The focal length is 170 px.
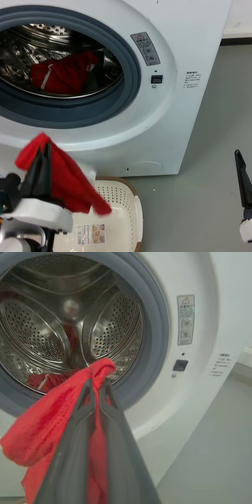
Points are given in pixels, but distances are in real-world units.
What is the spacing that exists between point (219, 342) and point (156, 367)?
0.109 m

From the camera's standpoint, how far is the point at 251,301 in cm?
27.7

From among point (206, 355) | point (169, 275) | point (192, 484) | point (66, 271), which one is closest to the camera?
point (169, 275)

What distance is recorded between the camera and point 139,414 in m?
0.389

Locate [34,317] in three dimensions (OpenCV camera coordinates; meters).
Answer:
(-0.327, -0.216, 0.574)

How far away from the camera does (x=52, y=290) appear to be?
536 millimetres

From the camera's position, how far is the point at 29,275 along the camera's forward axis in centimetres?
49.4

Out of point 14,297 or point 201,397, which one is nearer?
point 201,397

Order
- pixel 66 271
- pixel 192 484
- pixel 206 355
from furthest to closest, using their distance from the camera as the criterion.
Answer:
pixel 192 484
pixel 66 271
pixel 206 355

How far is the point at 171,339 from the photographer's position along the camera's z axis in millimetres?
304

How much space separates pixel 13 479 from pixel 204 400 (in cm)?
49.0

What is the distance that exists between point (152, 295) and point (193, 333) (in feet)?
0.337

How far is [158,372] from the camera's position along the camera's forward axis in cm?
34.2

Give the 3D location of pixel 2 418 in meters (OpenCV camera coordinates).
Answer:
(-0.246, 0.082, 0.312)

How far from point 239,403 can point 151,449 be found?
1.025 metres

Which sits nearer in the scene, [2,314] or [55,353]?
[2,314]

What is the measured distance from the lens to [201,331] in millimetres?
306

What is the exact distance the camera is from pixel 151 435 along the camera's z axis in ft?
1.333

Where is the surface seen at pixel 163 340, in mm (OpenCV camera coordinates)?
(61, -62, 297)

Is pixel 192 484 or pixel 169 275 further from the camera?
pixel 192 484

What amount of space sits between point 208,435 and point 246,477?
0.699ft

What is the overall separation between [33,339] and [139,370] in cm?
48.9

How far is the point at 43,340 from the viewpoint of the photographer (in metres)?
0.630
